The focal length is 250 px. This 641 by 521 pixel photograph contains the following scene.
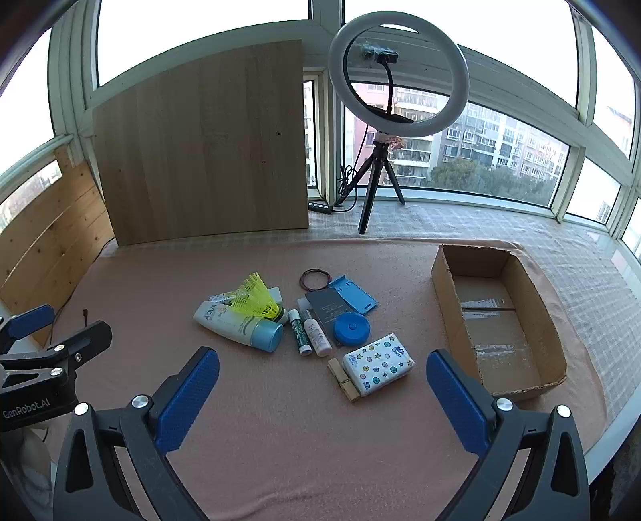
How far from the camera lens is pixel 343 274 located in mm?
418

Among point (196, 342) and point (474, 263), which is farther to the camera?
point (474, 263)

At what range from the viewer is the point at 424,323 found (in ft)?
1.121

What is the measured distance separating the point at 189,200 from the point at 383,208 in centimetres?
45.9

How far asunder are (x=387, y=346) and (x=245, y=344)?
0.183 meters

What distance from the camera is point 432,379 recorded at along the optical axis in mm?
95

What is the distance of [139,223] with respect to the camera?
49.3cm

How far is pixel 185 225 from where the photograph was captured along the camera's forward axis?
0.505 metres

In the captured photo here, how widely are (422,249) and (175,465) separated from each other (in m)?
0.543

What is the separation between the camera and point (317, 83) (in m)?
0.403

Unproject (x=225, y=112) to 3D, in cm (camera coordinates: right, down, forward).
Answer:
(-18.7, -32.3, 37.6)

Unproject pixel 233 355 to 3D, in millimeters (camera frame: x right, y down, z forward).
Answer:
(-121, 105, 312)

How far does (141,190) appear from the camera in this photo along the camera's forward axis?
1.465 feet

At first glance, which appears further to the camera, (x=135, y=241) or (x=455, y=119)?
(x=135, y=241)

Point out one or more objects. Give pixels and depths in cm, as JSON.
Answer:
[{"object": "pink-covered desk", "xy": [281, 441], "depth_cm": 23.1}]

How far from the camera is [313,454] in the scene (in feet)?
0.723

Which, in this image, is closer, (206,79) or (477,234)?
(206,79)

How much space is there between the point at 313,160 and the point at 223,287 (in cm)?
38.1
